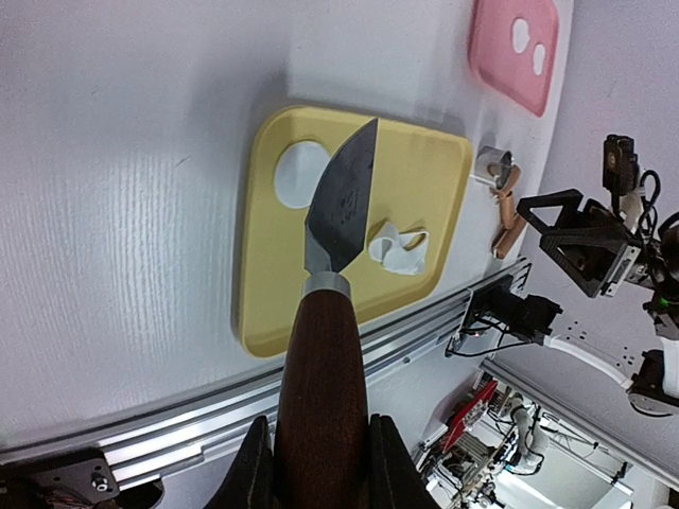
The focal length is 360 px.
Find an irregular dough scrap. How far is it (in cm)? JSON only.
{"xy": [398, 247], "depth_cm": 39.5}
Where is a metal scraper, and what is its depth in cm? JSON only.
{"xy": [342, 203], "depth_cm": 17.6}
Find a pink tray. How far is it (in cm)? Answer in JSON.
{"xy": [499, 74], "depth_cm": 42.1}
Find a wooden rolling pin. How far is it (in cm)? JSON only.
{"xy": [506, 212], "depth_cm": 56.9}
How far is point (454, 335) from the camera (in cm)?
63.4
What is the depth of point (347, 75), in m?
0.271
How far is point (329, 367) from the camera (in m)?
0.101
